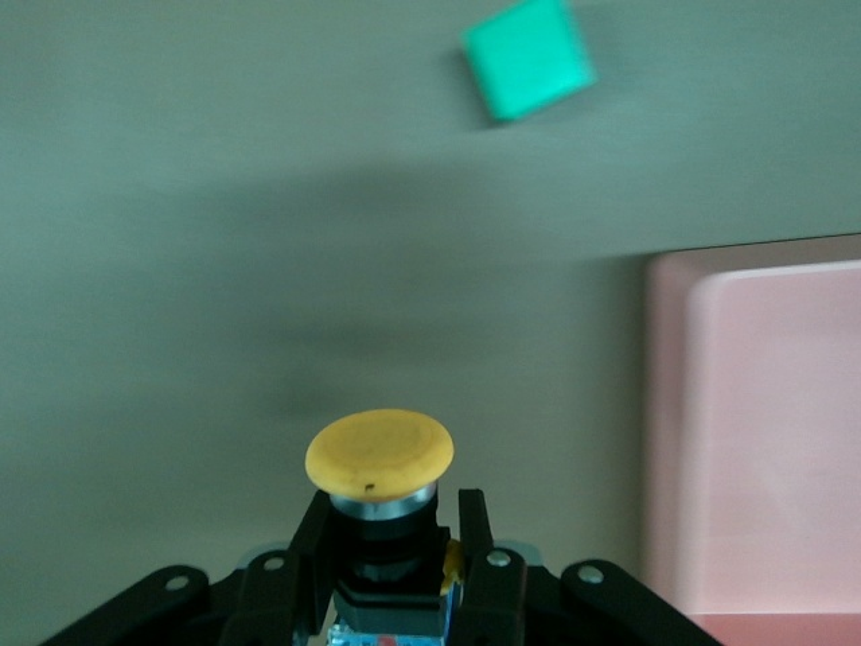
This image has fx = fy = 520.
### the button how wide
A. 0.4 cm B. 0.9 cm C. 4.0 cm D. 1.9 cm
C

